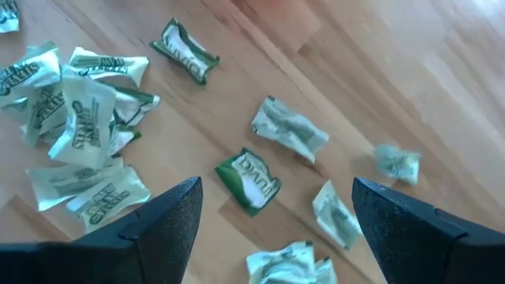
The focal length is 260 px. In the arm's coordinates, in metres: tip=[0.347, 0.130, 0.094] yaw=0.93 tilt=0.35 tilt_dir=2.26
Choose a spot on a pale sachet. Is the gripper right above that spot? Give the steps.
Pale sachet: pixel (281, 125)
Spot straight below the gripper: (258, 164)
Gap right in the picture ~ 0.019 m
Gap up in the picture ~ 0.032 m
Picture right, in the arm's axes = (cos(yaw), sin(yaw)) = (cos(0.93), sin(0.93)) = (0.598, 0.802)
Picture up, in the arm's axes = (-sin(yaw), cos(yaw)) = (-0.802, 0.598)
Move = gap right * picture right + gap up * picture up = 0.019 * (0.598, 0.802) + 0.032 * (-0.802, 0.598) = (-0.014, 0.034) m
New position = tip + move = (0.347, 0.130) + (-0.014, 0.034) = (0.333, 0.164) m
Distance to move = sqrt((-0.014)**2 + 0.034**2) = 0.037 m
Lined up (within 0.02 m)? 0.037 >= 0.02, so no
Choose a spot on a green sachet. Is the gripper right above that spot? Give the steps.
Green sachet: pixel (242, 172)
Spot straight below the gripper: (258, 164)
Gap right in the picture ~ -0.013 m
Gap up in the picture ~ -0.006 m
Picture right, in the arm's axes = (cos(yaw), sin(yaw)) = (cos(0.93), sin(0.93)) = (0.598, 0.802)
Picture up, in the arm's axes = (-sin(yaw), cos(yaw)) = (-0.802, 0.598)
Move = gap right * picture right + gap up * picture up = -0.013 * (0.598, 0.802) + (-0.006) * (-0.802, 0.598) = (-0.003, -0.014) m
New position = tip + move = (0.347, 0.130) + (-0.003, -0.014) = (0.344, 0.116) m
Distance to move = sqrt((-0.003)**2 + (-0.014)**2) = 0.014 m
Lined up (within 0.02 m)? 0.014 < 0.02, so yes
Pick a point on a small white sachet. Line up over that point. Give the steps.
Small white sachet: pixel (337, 221)
Spot straight below the gripper: (258, 164)
Gap right in the picture ~ 0.068 m
Gap up in the picture ~ -0.049 m
Picture right, in the arm's axes = (cos(yaw), sin(yaw)) = (cos(0.93), sin(0.93)) = (0.598, 0.802)
Picture up, in the arm's axes = (-sin(yaw), cos(yaw)) = (-0.802, 0.598)
Move = gap right * picture right + gap up * picture up = 0.068 * (0.598, 0.802) + (-0.049) * (-0.802, 0.598) = (0.080, 0.025) m
New position = tip + move = (0.347, 0.130) + (0.080, 0.025) = (0.427, 0.155) m
Distance to move = sqrt(0.080**2 + 0.025**2) = 0.084 m
Already lined up (within 0.02 m)? 0.084 >= 0.02, so no
